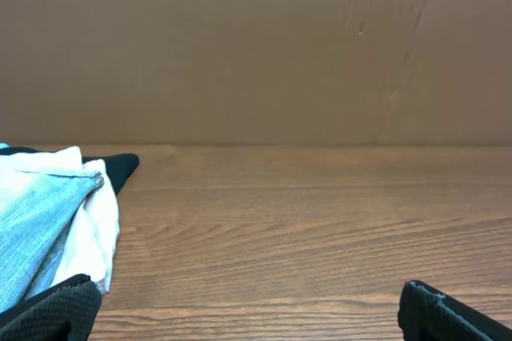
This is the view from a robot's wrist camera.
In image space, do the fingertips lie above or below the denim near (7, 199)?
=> In the picture, the fingertips are below the denim near (7, 199).
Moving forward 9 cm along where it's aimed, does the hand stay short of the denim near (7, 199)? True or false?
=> true
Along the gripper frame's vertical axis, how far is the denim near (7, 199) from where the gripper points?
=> It's 3.3 in down.
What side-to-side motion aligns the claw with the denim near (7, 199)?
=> Best guess: 9.5 in left.
